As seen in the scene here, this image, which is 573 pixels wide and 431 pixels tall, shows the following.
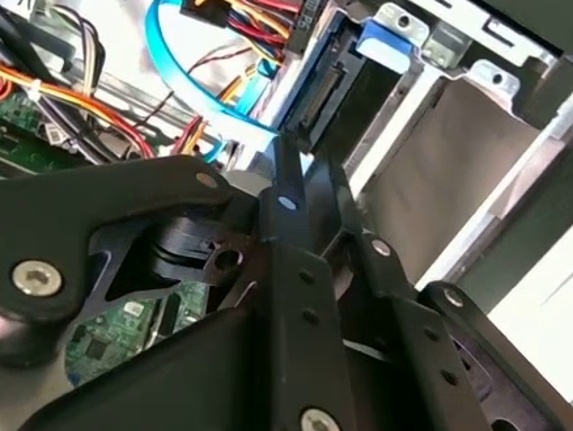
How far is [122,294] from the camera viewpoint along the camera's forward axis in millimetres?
107

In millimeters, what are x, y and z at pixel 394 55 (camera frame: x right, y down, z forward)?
(33, -48, 158)

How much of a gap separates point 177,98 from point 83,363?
235 mm

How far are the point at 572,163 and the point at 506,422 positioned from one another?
9.6cm

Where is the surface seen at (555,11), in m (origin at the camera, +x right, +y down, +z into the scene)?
(0.073, -0.055, 0.142)

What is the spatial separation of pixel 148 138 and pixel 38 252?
0.906ft

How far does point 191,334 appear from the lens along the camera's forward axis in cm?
8.0

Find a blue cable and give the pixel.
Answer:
[195, 84]

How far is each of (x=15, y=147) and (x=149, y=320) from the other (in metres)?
0.16

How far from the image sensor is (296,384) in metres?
0.07

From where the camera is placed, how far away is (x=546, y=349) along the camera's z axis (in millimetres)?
428

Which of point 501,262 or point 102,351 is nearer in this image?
point 501,262

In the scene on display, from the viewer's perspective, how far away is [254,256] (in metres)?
0.10

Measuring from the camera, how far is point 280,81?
0.18 metres

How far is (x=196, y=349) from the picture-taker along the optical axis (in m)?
0.08

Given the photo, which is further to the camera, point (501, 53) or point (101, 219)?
point (501, 53)

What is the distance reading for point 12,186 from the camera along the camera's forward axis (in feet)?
0.26

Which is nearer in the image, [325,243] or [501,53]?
[325,243]
